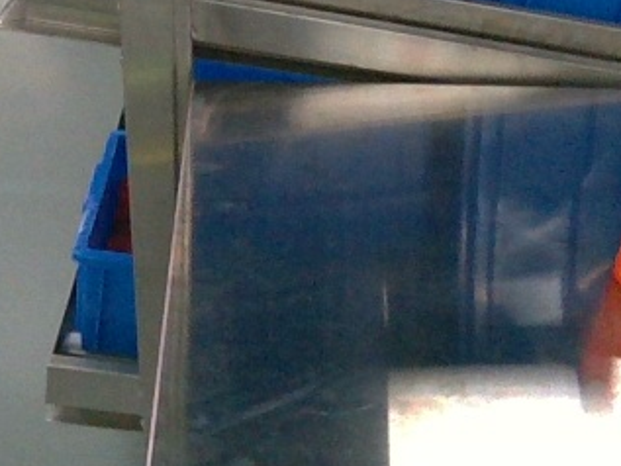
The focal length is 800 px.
The estimated depth of the spot at [206, 418] from the camera is 0.365 m.
Going straight from the spot at [206, 418] to the spot at [431, 14] covers 0.541 m.
Comparing how far the spot at [210, 98] and the spot at [302, 306] are from the camera, the nearer is the spot at [302, 306].
The distance between the lens and the spot at [431, 14] is 0.783 m.
Looking at the spot at [128, 263] and the spot at [236, 235], the camera sits closer to the spot at [236, 235].
The spot at [212, 326] appears at a camera distance of 0.427 m.
